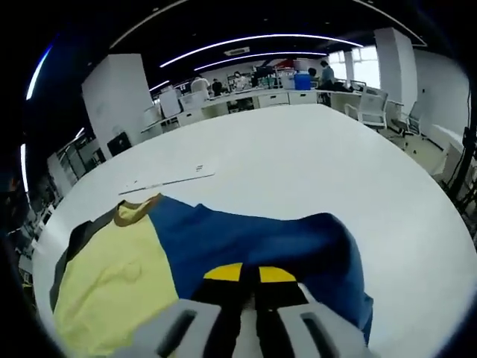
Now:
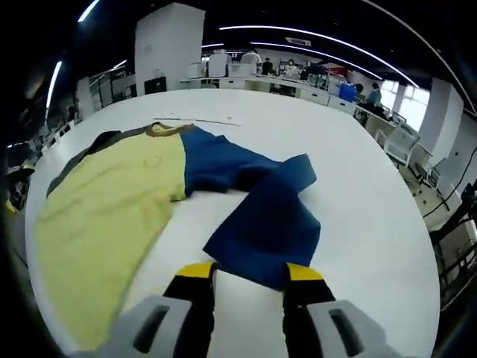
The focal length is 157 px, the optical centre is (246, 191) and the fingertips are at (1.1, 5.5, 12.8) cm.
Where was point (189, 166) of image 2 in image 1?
[176, 270]
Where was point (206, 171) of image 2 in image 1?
[201, 272]
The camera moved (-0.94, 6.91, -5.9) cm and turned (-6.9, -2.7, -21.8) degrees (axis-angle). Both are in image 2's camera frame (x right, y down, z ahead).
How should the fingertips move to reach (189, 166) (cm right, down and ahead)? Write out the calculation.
Match in image 1: (176, 270)
Lens distortion: too large to triangulate
Depth by eye ≈ 20.7 cm
Right of the camera ≈ -8.0 cm
Down from the camera ≈ -3.4 cm
Offset = (right, down, depth) - fingertips = (-8.0, -3.4, 20.7) - (1.1, 5.5, 12.8) = (-9.1, -8.9, 7.9) cm
Is that point where the fingertips would close? no
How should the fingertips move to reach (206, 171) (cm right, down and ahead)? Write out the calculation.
Match in image 1: (201, 272)
Lens distortion: too large to triangulate
Depth by eye ≈ 19.8 cm
Right of the camera ≈ -5.3 cm
Down from the camera ≈ -2.5 cm
Offset = (right, down, depth) - fingertips = (-5.3, -2.5, 19.8) - (1.1, 5.5, 12.8) = (-6.4, -8.0, 7.0) cm
Is that point where the fingertips would close? no
